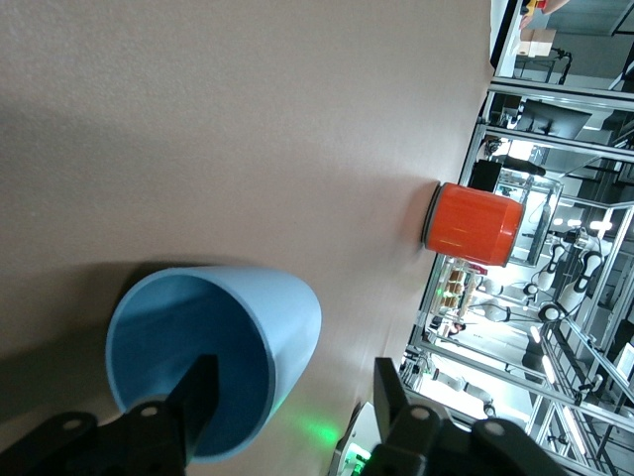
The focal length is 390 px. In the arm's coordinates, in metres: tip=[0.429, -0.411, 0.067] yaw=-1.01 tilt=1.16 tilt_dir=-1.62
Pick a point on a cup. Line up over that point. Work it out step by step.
Cup: pixel (282, 317)
Where the gripper would land: (180, 332)
Offset right in the picture: about 0.014 m
Offset up in the picture: about 0.024 m
Picture right, in the arm's axes = (cos(yaw), sin(yaw)) = (cos(-1.01), sin(-1.01)) = (0.532, -0.847)
Picture up, in the arm's axes = (-sin(yaw), cos(yaw)) = (0.847, 0.532)
Move = offset right * picture right + offset up * picture up = 0.014 * (0.532, -0.847) + 0.024 * (0.847, 0.532) = (0.028, 0.001) m
New position = tip + move = (0.429, -0.411) + (0.028, 0.001) = (0.457, -0.410) m
Length of the move = sqrt(0.028^2 + 0.001^2) = 0.028 m
Already lined up (within 0.02 m)? 0.028 >= 0.02, so no
